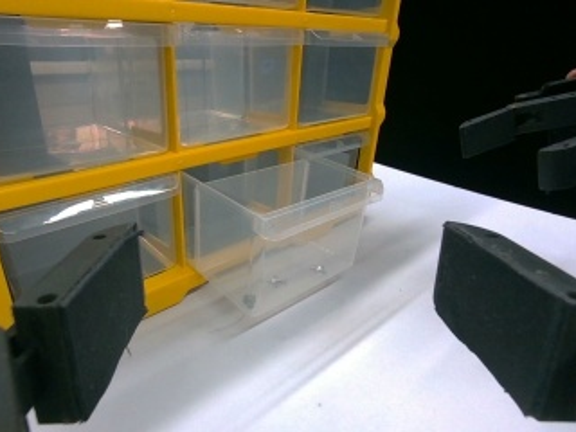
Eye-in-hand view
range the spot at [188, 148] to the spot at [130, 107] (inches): 2.0
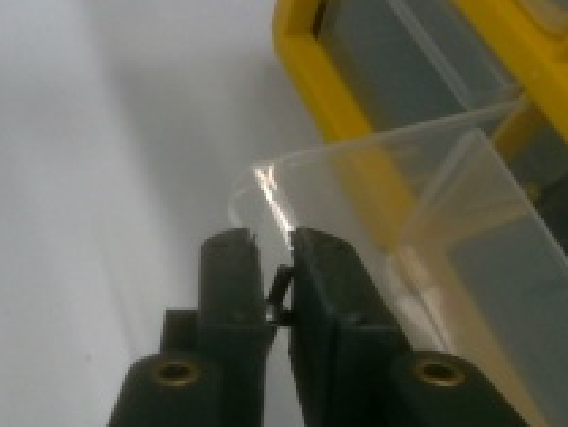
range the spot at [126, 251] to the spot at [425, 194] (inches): 4.9
